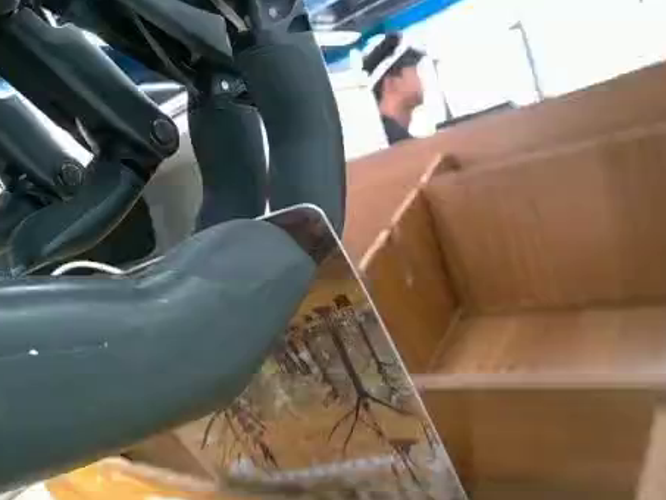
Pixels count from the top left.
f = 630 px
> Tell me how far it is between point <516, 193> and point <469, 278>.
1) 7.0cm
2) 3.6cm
2
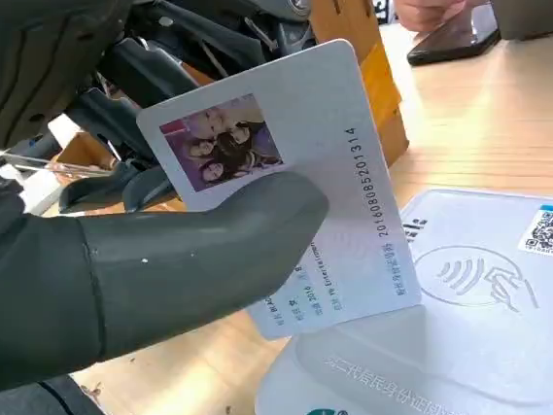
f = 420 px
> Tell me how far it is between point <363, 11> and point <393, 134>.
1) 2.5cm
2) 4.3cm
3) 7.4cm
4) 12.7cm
3
